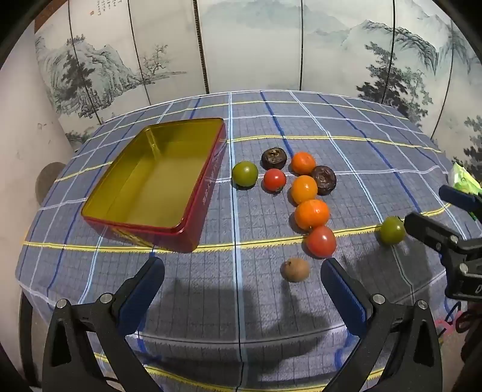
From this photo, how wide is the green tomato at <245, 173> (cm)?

3.5cm

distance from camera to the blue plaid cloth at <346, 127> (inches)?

14.8in

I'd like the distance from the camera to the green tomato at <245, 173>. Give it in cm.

23.9cm

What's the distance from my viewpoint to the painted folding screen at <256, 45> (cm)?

64.5cm

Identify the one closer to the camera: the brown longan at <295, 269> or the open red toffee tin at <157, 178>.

the brown longan

